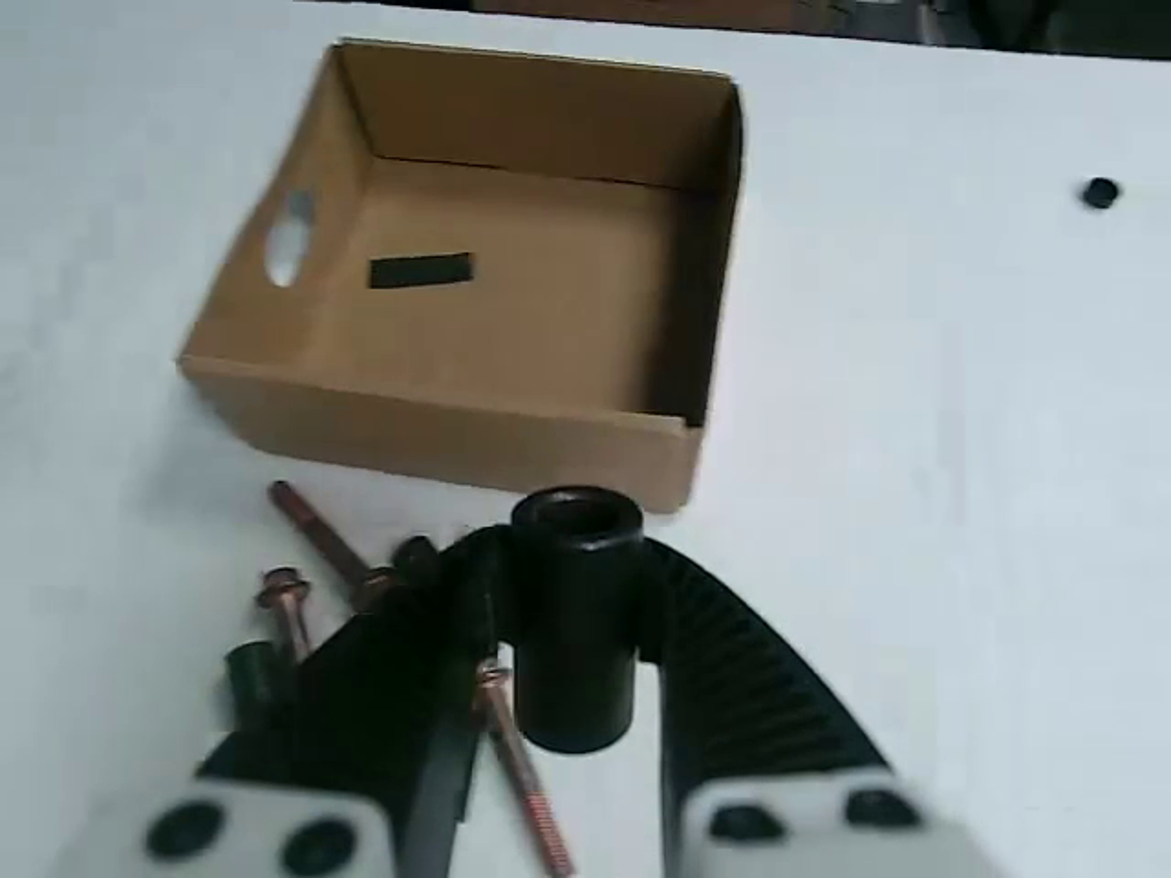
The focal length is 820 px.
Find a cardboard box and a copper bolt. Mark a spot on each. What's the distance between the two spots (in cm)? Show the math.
Cardboard box: pixel (582, 178), depth ≈ 41.3 cm
Copper bolt: pixel (282, 586), depth ≈ 30.6 cm
Difference across the image ≈ 21.5 cm
Depth difference = 41.3 − 30.6 = 10.7 cm
Distance = √(difference across the image² + depth difference²) = √(21.5² + 10.7²) = 24.0 cm
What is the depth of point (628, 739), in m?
0.28
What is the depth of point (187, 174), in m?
0.43
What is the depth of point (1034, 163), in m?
0.41
